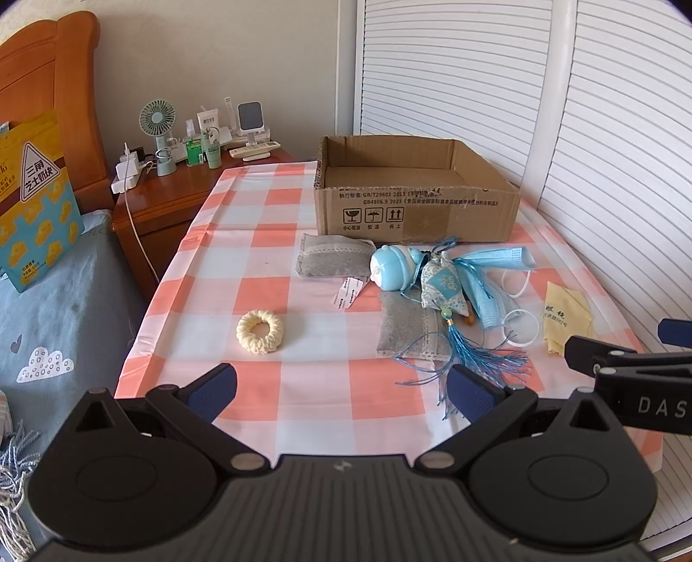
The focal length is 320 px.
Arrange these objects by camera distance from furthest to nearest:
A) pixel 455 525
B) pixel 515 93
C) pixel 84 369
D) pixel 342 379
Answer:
pixel 515 93 > pixel 84 369 > pixel 342 379 > pixel 455 525

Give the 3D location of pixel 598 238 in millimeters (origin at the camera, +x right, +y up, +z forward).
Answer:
(439, 89, 418)

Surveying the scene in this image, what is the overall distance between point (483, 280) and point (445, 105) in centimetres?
60.2

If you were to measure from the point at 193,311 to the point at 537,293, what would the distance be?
37.9 cm

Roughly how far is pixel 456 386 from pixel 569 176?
52.4 cm

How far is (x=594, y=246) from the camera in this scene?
0.43 meters

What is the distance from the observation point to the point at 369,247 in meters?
0.36

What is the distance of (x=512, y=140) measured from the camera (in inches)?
21.70

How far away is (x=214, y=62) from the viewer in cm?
75.8

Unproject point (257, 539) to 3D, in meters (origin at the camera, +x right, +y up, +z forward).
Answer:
(-0.013, -0.039, 0.038)

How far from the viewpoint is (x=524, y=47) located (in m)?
0.41

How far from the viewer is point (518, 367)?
249mm

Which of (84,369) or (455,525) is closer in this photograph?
(455,525)

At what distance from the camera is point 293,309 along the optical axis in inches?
12.23

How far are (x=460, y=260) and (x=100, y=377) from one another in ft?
1.75

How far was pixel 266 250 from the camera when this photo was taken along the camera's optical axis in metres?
0.38

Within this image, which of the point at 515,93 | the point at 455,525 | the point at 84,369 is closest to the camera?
the point at 455,525

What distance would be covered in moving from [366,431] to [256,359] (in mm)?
111

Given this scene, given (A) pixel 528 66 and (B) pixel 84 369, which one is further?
(A) pixel 528 66

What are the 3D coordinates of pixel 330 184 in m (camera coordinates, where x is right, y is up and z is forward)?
(-0.018, 0.166, 0.487)

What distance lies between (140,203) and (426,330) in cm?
68.0

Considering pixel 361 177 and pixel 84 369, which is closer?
pixel 84 369

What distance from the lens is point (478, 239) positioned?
0.38 meters
